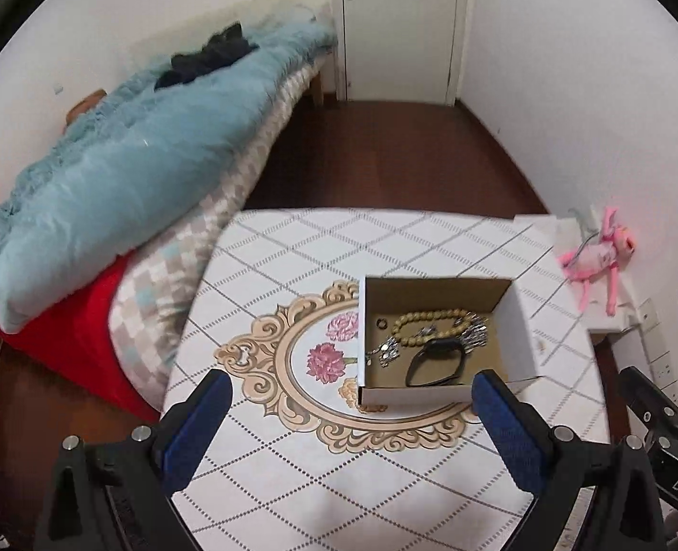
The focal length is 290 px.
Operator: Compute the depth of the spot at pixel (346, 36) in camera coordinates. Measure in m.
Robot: 1.510 m
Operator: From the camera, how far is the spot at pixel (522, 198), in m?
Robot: 1.173 m
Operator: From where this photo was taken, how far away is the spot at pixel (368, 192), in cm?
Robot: 120.1 cm
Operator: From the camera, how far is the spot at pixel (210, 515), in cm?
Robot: 20.2 cm
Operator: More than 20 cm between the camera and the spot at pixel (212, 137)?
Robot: yes
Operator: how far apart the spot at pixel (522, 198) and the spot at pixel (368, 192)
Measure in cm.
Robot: 75.4 cm
